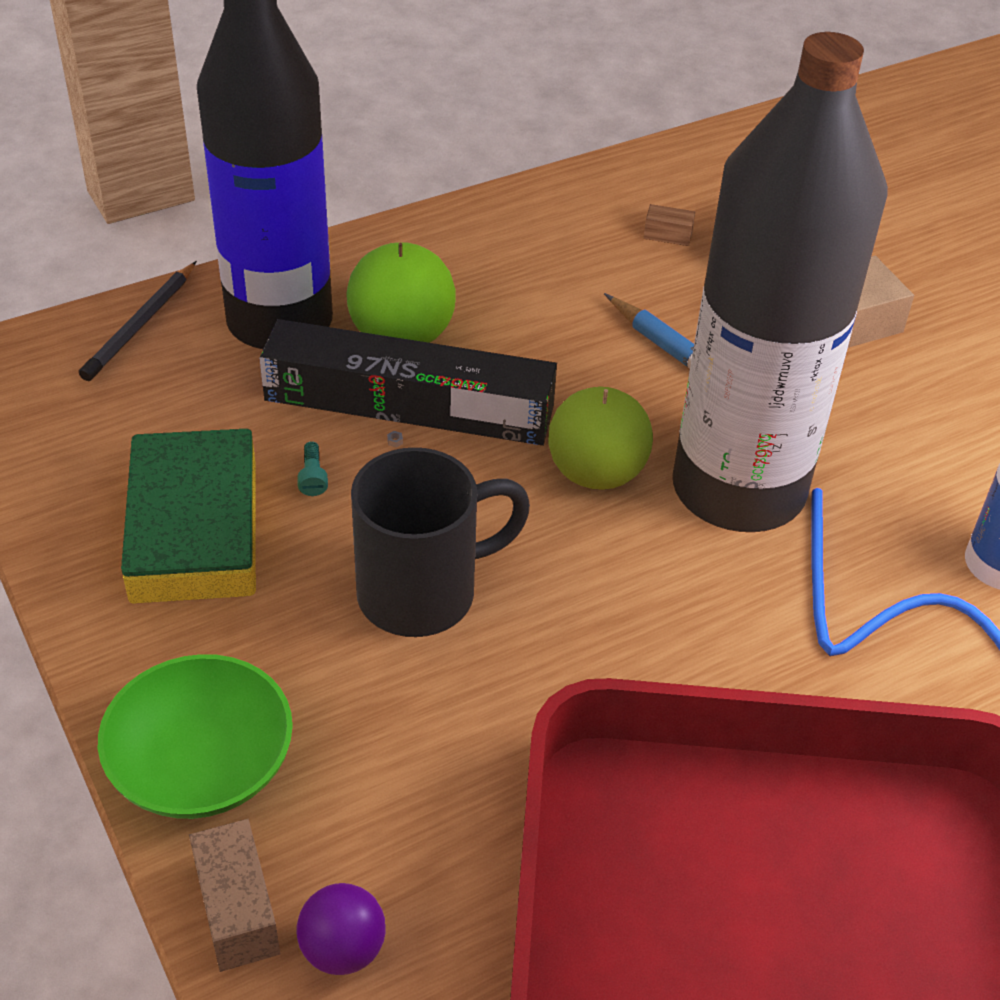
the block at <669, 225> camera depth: 1.13m.
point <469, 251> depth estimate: 1.13m.
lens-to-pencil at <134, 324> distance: 1.05m.
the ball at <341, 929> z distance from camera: 0.70m.
